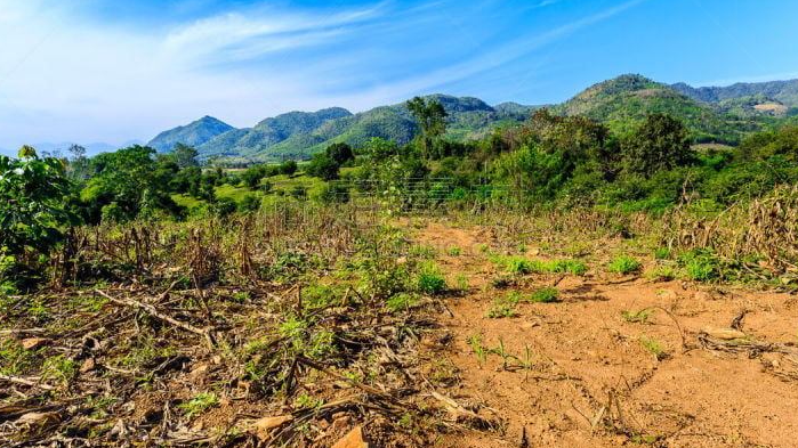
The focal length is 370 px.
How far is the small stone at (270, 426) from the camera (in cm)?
256.2
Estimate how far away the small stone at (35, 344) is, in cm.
369.3
